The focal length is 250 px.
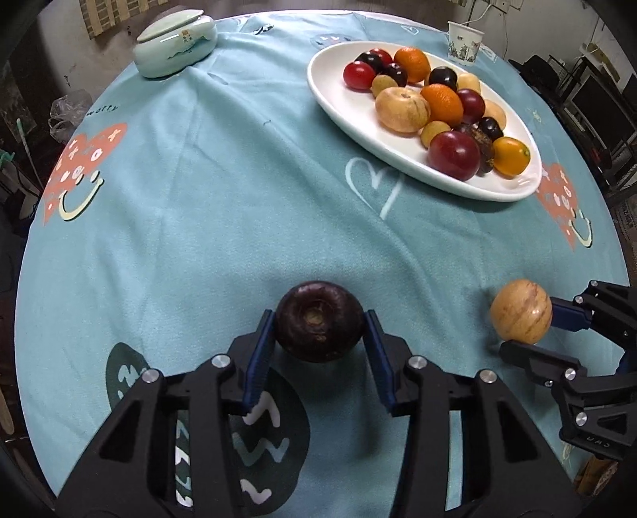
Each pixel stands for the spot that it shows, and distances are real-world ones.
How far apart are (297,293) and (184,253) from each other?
0.083 m

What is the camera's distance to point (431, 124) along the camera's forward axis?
0.161 meters

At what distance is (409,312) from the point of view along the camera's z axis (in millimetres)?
134

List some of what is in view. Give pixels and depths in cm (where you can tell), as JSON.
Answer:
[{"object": "pale green lidded ceramic jar", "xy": [175, 44]}, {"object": "white oval plate", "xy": [339, 90], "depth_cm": 19.6}, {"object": "dark purple round fruit", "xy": [319, 321], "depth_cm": 10.6}]

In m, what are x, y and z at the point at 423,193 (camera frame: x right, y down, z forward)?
(0.075, -0.042, 0.159)

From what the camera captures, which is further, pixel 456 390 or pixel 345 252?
pixel 345 252

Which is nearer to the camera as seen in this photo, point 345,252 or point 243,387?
point 243,387

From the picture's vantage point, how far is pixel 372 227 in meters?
0.148

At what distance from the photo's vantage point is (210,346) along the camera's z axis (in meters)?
0.120

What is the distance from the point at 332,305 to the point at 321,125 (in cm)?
14.9

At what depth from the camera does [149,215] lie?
0.147 m

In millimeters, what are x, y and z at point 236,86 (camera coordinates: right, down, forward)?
(-89, -179, 209)

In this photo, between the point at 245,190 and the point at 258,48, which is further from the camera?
the point at 258,48

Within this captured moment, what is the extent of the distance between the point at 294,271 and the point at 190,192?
97 millimetres

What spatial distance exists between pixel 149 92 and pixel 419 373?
388mm

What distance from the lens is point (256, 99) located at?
19.9 centimetres

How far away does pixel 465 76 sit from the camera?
7.78 inches

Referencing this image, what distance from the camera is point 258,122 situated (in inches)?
6.79
